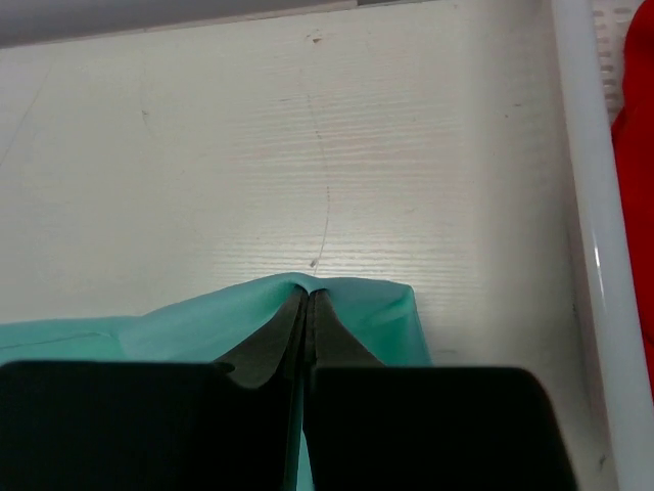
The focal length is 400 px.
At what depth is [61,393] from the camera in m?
0.032

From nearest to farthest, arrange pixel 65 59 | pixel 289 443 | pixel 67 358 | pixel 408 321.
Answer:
1. pixel 289 443
2. pixel 408 321
3. pixel 67 358
4. pixel 65 59

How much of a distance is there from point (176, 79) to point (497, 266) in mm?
253

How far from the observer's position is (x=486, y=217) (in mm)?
243

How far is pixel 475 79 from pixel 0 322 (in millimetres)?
362

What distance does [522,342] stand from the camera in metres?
0.229

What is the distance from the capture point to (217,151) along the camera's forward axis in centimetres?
27.3

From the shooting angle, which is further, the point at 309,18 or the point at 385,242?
the point at 309,18

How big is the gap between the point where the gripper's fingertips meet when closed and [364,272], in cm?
10.2

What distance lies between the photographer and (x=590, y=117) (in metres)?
0.143

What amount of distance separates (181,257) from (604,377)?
235 millimetres

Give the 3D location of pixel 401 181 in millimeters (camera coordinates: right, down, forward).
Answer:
(47, -44, 253)

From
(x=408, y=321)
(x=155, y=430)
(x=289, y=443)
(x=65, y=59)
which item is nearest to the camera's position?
(x=155, y=430)

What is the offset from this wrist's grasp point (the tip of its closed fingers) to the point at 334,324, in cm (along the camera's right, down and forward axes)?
(0.8, 0.2, -4.5)

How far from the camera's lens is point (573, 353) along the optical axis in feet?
0.737

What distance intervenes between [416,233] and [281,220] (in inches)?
3.39

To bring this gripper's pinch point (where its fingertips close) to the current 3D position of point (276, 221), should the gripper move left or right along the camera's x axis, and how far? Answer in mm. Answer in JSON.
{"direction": "left", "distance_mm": 27}

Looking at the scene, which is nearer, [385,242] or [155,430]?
[155,430]

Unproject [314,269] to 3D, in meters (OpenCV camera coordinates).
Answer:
(-0.008, 0.011, 0.252)

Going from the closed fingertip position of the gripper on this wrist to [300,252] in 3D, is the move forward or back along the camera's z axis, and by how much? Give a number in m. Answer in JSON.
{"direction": "forward", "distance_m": 0.106}

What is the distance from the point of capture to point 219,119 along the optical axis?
0.277 meters

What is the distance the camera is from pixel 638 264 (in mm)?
158

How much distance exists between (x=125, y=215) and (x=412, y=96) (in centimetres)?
21.0

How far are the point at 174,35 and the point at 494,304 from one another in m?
0.290

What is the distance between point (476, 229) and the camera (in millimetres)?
242

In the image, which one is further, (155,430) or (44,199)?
(44,199)

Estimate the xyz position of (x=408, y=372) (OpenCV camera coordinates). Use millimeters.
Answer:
(7, 10, 34)
